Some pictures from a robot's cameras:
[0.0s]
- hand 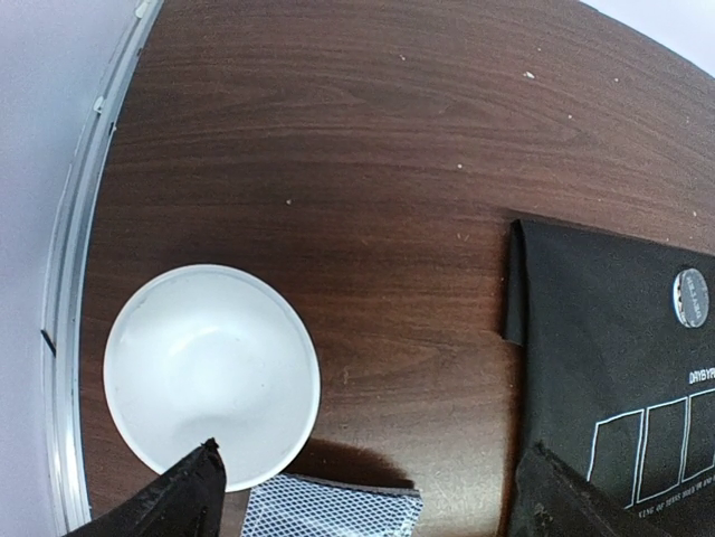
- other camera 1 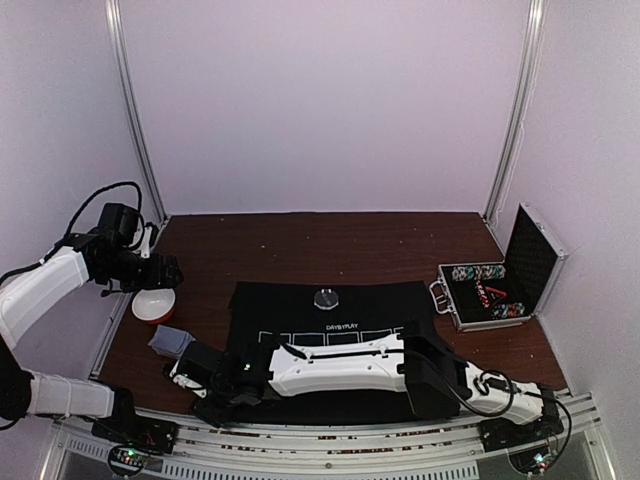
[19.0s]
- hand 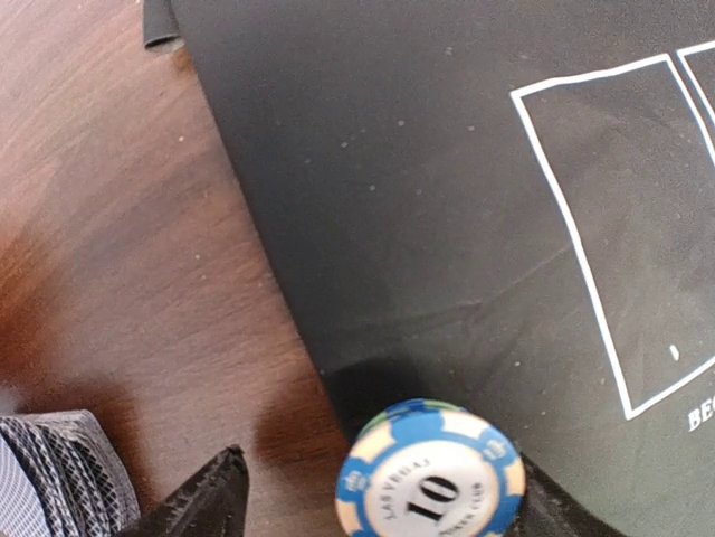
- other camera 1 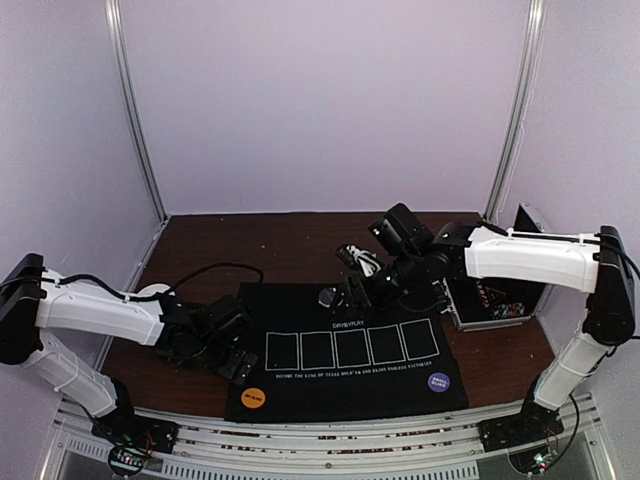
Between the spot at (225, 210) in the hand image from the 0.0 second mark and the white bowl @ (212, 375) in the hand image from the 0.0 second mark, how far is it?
Straight-line distance, the white bowl @ (212, 375) in the hand image from the 0.0 second mark to the spot at (225, 210) in the hand image from the 0.0 second mark: 4.3 inches.
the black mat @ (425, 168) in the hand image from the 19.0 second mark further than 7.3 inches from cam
no
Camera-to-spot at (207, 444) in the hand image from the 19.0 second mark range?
The estimated depth of the spot at (207, 444) in the hand image from the 19.0 second mark from the camera is 4.1 inches.
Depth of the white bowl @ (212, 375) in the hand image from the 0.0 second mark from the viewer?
The white bowl @ (212, 375) in the hand image from the 0.0 second mark lies at roughly 8.3 inches from the camera.
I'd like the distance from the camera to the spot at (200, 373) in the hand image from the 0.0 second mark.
The z-distance from the camera to the spot at (200, 373) in the hand image from the 0.0 second mark is 8.2 inches.
